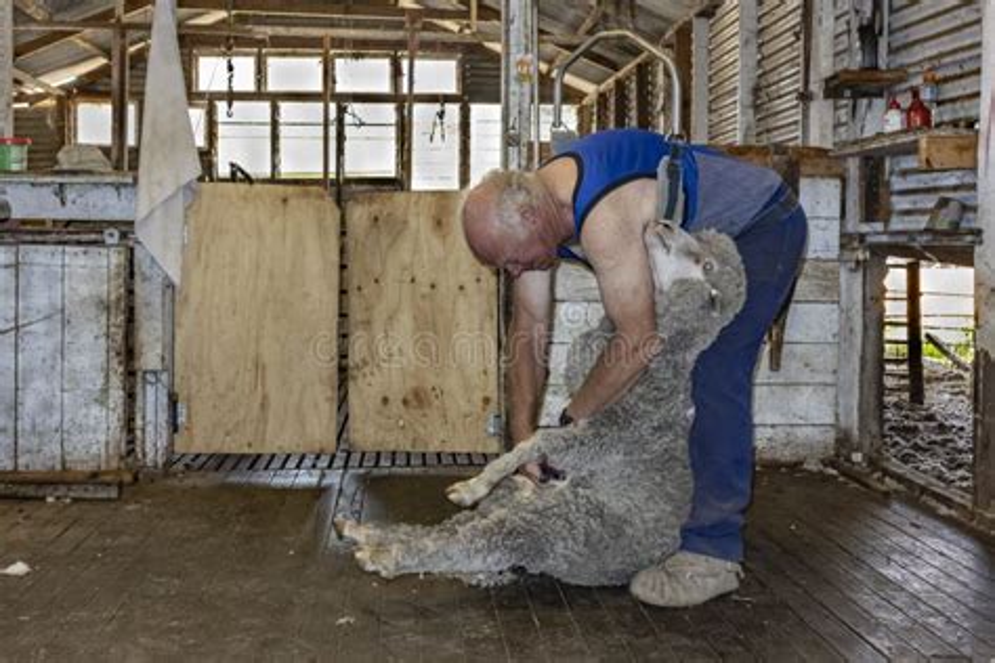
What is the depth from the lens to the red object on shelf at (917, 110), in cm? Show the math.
Opposite edges: (915, 87), (917, 129)
Actual span parallel to the image plane ≈ 18.3 cm
Span in pixels = √((917 − 915)² + (129 − 87)²) = 42 px
Focal length ≈ 1030 px
Distance = focal length × actual span / span in pixels = 1030 × 18.3 / 42 = 448.8 cm
